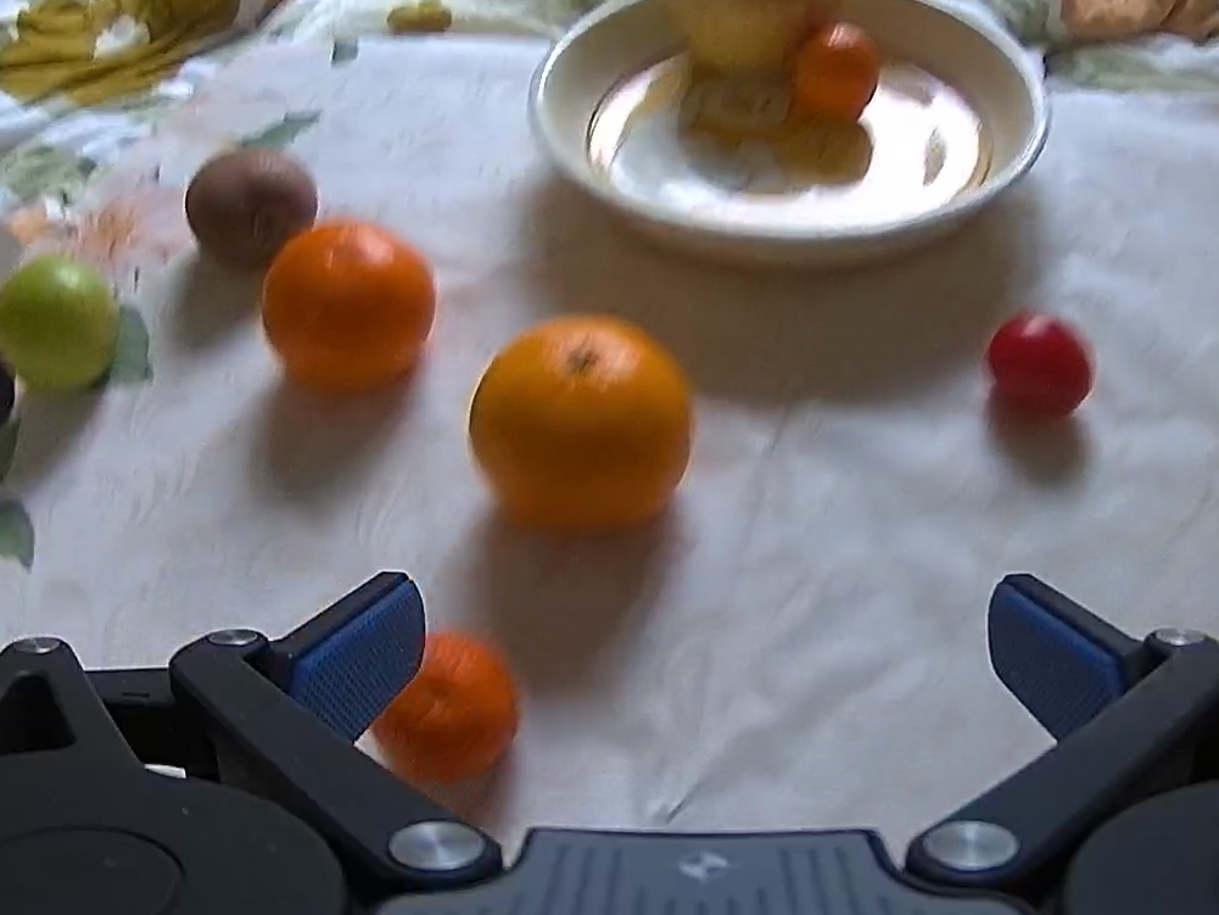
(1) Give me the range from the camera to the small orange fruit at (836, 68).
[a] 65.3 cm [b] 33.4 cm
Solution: b
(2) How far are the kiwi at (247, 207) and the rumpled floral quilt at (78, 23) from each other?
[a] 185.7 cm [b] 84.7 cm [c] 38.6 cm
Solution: b
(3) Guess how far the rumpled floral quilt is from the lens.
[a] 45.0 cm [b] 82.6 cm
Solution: b
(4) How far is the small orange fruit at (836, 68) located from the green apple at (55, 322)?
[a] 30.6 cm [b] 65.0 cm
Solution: a
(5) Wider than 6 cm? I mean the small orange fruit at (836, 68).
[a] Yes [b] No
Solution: b
